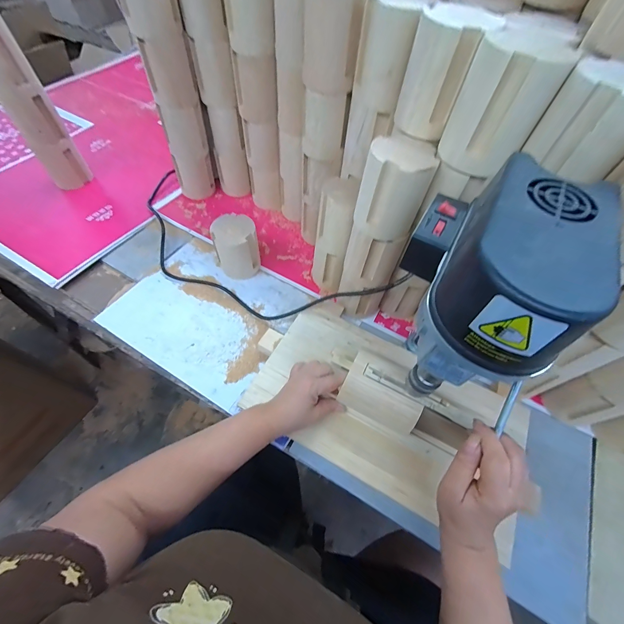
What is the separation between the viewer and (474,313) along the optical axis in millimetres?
186

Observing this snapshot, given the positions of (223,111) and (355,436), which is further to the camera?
(223,111)

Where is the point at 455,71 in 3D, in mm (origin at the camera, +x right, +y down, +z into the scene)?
(143, -239, 300)

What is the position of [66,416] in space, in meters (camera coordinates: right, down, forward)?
(-0.832, 0.356, 1.022)

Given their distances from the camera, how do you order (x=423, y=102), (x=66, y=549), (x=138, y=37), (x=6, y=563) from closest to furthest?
(x=6, y=563) < (x=66, y=549) < (x=423, y=102) < (x=138, y=37)

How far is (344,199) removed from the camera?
0.436 meters

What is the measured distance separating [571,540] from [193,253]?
0.757 metres

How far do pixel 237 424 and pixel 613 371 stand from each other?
47.1 cm

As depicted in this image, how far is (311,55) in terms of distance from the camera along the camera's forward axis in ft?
1.290

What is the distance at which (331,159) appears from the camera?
0.495m

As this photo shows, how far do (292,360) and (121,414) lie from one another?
94.9 cm

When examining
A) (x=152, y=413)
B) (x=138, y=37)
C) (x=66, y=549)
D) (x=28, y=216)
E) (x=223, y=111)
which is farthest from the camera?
(x=152, y=413)

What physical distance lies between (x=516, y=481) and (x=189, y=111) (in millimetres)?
730

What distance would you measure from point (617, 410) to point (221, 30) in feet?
2.613

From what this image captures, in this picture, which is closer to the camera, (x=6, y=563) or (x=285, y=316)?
(x=6, y=563)

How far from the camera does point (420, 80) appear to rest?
0.317 metres

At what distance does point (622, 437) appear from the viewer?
43.3 cm

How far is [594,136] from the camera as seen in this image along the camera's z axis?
0.801ft

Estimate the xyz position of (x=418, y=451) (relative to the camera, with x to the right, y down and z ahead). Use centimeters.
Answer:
(14.3, 18.8, 40.5)

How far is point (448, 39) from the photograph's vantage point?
0.932 ft

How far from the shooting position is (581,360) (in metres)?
0.382

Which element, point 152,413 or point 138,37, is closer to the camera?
point 138,37

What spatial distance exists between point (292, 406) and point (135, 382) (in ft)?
3.298
